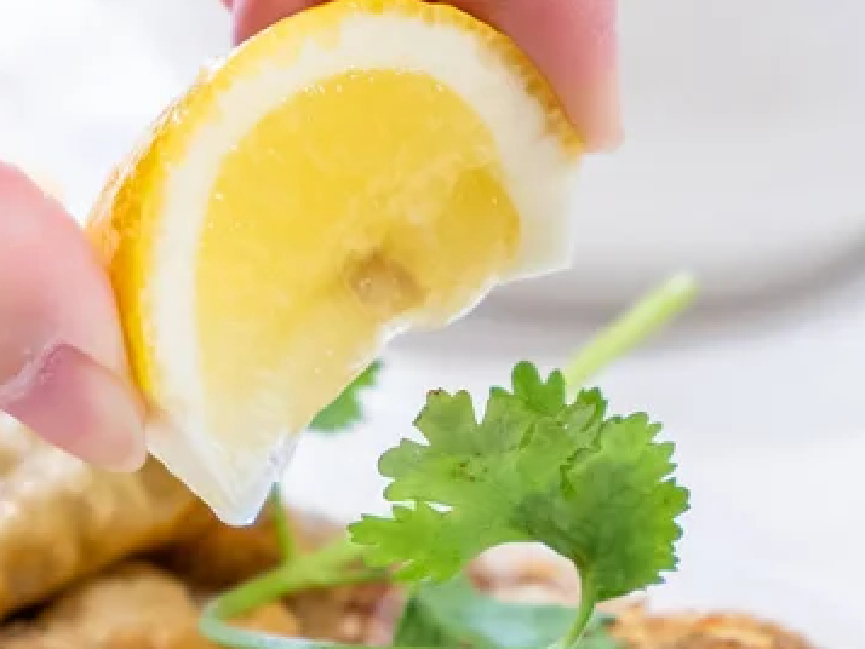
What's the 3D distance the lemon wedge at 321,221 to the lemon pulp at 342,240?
Approximately 0.4 cm

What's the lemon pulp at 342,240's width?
Approximately 2.7 cm

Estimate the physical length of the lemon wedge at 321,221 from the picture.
Approximately 5.0 cm

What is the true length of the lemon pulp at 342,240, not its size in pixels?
Approximately 4.1 cm

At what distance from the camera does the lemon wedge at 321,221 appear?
Approximately 25.2 cm

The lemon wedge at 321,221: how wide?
Approximately 3.2 cm

